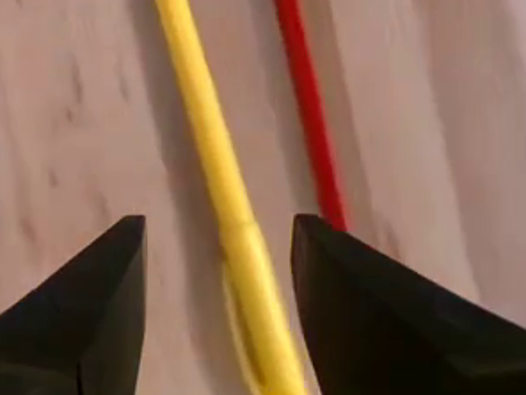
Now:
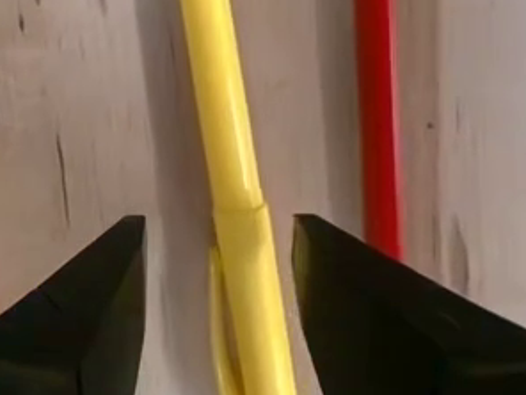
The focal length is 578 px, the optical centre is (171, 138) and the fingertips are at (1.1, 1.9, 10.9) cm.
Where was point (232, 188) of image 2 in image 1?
[232, 209]
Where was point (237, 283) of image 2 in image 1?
[244, 285]
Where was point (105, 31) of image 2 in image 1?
[129, 114]
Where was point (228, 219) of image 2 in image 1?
[231, 234]
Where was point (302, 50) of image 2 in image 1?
[264, 116]
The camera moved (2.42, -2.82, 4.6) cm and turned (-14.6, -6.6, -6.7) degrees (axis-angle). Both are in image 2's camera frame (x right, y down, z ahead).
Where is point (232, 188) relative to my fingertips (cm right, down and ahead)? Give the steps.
In image 1: (232, 209)
Lens distortion: small
Without the rotation = (232, 209) rotated by (14.6, 6.6, 6.7) degrees = (300, 72)
Parallax in y = 72 - 188 = -116 px
Pixels from centre = 72 - 138 = -66 px
Depth = (focal length * move down - pixels from centre * move ahead) / parallax = (578 * (-2.82) - (-66) * 4.6) / (-116) = (-1629.96 - (-303.6)) / (-116) = -1326.36 / (-116) = 11.4 cm
Right of the camera = (x - centre x) * depth / focal length = (232 - 171) * 11.4 / 578 = 1.2 cm
Down from the camera = (y - centre y) * depth / focal length = (188 - 138) * 11.4 / 578 = 1.0 cm
From the fingertips = (right, down, depth) - fingertips = (1.2, 1.0, 11.4) - (1.1, 1.9, 10.9) = (0.1, -0.9, 0.5) cm
Is that point where the fingertips would close? maybe
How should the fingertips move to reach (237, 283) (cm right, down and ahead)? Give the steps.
In image 1: (244, 285)
Lens distortion: small
Without the rotation = (244, 285) rotated by (14.6, 6.6, 6.7) degrees = (301, 147)
Parallax in y = 147 - 283 = -136 px
Pixels from centre = 147 - 138 = 9 px
Depth = (focal length * move down - pixels from centre * move ahead) / parallax = (578 * (-2.82) - 9 * 4.6) / (-136) = (-1629.96 - 41.4) / (-136) = -1671.36 / (-136) = 12.3 cm
Right of the camera = (x - centre x) * depth / focal length = (237 - 171) * 12.3 / 578 = 1.4 cm
Down from the camera = (y - centre y) * depth / focal length = (283 - 138) * 12.3 / 578 = 3.1 cm
From the fingertips = (right, down, depth) - fingertips = (1.4, 3.1, 12.3) - (1.1, 1.9, 10.9) = (0.3, 1.2, 1.4) cm
Is that point where the fingertips would close? maybe
